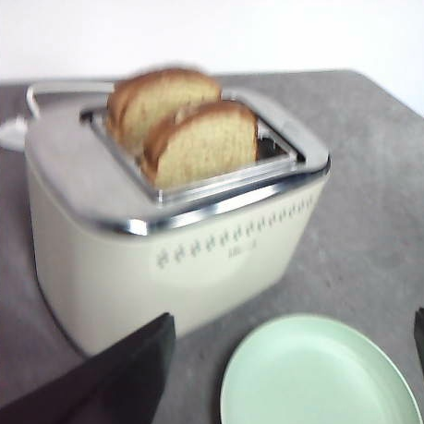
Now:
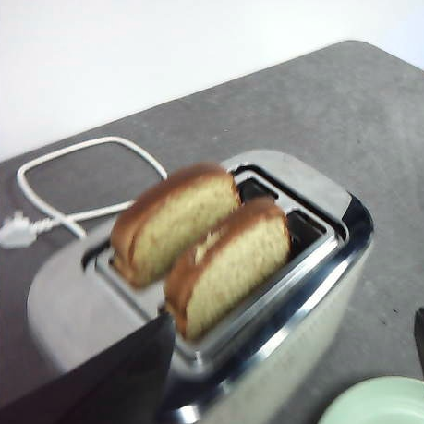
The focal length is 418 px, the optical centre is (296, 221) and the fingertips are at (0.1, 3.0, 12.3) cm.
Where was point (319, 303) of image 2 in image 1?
[270, 200]
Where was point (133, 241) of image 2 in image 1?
[127, 101]
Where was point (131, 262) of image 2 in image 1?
[121, 123]
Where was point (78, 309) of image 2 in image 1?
[69, 141]
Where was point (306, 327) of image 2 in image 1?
[255, 217]
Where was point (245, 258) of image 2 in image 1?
[216, 143]
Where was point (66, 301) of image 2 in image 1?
[60, 135]
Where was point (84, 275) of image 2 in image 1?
[80, 124]
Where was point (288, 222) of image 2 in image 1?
[259, 140]
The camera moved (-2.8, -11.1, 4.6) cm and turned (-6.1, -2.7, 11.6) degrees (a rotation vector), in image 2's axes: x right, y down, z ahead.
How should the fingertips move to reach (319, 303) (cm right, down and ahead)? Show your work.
In image 1: (270, 200)
Lens distortion: small
Without the rotation = (270, 200) rotated by (6.1, 2.7, -11.6) degrees = (281, 159)
Disparity in y = 159 - 303 = -144 px
Pixels from centre = 159 - 221 = -62 px
Depth = (focal length * move down - pixels from centre * move ahead) / disparity = (418 * (-11.1) - (-62) * 4.6) / (-144) = (-4639.8 - (-285.2)) / (-144) = -4354.6 / (-144) = 30.2 cm
Right of the camera = (x - centre x) * depth / focal length = (319 - 296) * 30.2 / 418 = 1.7 cm
Down from the camera = (y - centre y) * depth / focal length = (303 - 221) * 30.2 / 418 = 5.9 cm
From the fingertips = (right, down, depth) - fingertips = (1.7, 5.9, 30.2) - (0.1, 3.0, 12.3) = (1.6, 2.9, 17.9) cm
Between the fingers? no
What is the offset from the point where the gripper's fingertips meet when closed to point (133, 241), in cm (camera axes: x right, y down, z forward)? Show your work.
In image 1: (127, 101)
Lens distortion: small
Without the rotation = (127, 101) rotated by (6.1, 2.7, -11.6) degrees = (119, 90)
Disparity in y = 90 - 241 = -151 px
Pixels from centre = 90 - 221 = -131 px
Depth = (focal length * move down - pixels from centre * move ahead) / disparity = (418 * (-11.1) - (-131) * 4.6) / (-151) = (-4639.8 - (-602.6)) / (-151) = -4037.2 / (-151) = 26.7 cm
Right of the camera = (x - centre x) * depth / focal length = (133 - 296) * 26.7 / 418 = -10.4 cm
Down from the camera = (y - centre y) * depth / focal length = (241 - 221) * 26.7 / 418 = 1.3 cm
From the fingertips = (right, down, depth) - fingertips = (-10.4, 1.3, 26.7) - (0.1, 3.0, 12.3) = (-10.5, -1.7, 14.4) cm
Between the fingers? no
